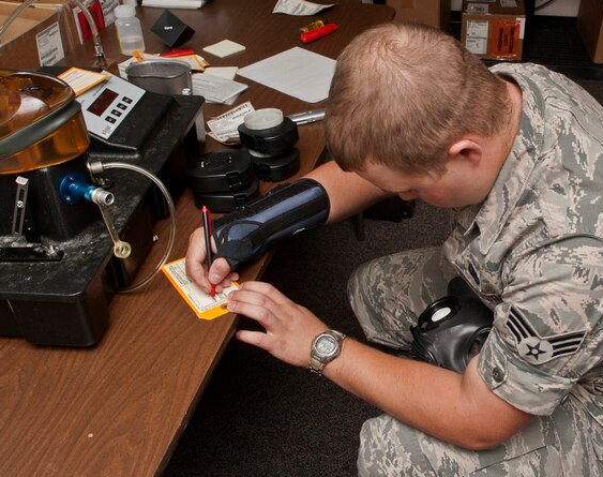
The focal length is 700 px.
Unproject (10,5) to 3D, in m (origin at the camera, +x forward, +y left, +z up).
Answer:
(1.73, 0.71, 0.57)

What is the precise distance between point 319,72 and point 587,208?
94 cm

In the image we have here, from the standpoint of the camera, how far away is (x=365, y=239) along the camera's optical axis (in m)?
2.34

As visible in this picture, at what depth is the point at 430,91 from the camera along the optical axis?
0.87 meters

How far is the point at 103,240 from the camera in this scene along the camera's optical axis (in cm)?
102

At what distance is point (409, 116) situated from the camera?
88 cm

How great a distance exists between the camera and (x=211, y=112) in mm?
1557

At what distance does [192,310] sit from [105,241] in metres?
0.16

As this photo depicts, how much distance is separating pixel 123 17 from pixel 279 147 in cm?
75

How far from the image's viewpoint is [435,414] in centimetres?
101

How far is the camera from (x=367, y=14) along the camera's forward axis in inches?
79.6

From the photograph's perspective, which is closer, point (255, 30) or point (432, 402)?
point (432, 402)

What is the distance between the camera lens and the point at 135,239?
3.61 feet

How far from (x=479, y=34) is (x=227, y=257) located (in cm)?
241

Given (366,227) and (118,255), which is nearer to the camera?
(118,255)

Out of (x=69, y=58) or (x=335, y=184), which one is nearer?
(x=335, y=184)

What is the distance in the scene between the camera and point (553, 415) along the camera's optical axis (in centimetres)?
112

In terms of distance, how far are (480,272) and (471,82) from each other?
0.30 metres

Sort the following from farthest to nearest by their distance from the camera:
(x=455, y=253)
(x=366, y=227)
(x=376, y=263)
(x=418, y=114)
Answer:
(x=366, y=227) → (x=376, y=263) → (x=455, y=253) → (x=418, y=114)

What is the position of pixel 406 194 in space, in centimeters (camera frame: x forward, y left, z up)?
(101, -15, 6)

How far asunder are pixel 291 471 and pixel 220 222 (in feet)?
2.52

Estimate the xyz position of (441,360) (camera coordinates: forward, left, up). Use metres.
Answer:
(1.20, -0.24, -0.21)

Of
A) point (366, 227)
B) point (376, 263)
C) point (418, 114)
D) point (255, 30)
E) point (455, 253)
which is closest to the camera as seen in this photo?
point (418, 114)
